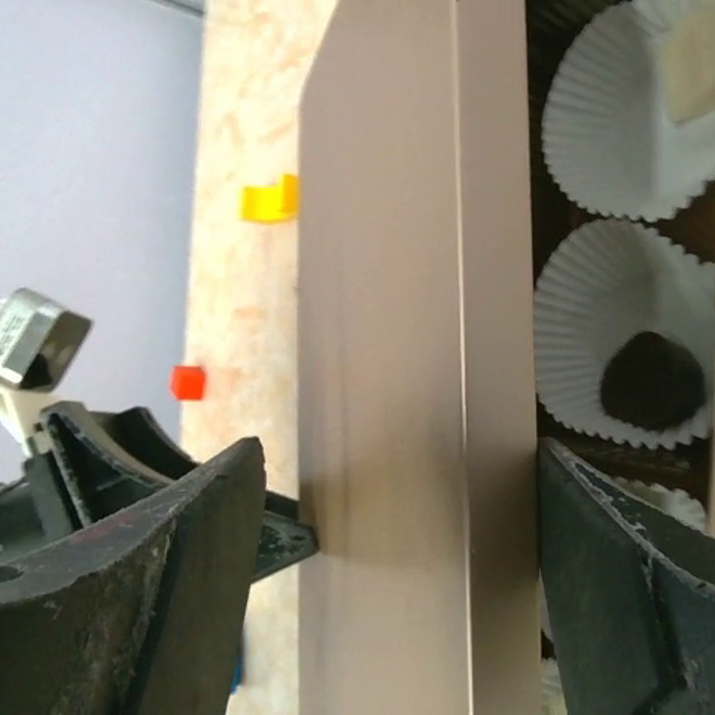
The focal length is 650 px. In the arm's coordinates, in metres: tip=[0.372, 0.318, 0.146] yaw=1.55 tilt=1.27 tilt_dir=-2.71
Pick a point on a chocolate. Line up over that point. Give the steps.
Chocolate: at (651, 380)
Going straight down, the gripper lands at: (419, 451)
Offset right in the image ≈ 0.000 m
Offset up in the image ≈ 0.025 m
Image right, in the arm's axes = (cos(yaw), sin(yaw)) = (cos(1.55), sin(1.55)) = (0.021, 1.000)
Image up, in the arm's axes = (-sin(yaw), cos(yaw)) = (-1.000, 0.021)
Move = offset right × image right + offset up × image up = 0.000 × (0.021, 1.000) + 0.025 × (-1.000, 0.021) = (-0.025, 0.001) m
Target = tip + move = (0.372, 0.318) + (-0.025, 0.001) = (0.347, 0.319) m
Length of the move = √((-0.025)² + 0.001²) = 0.025 m
Already lined up (within 0.02 m)? 0.025 ≥ 0.02, so no
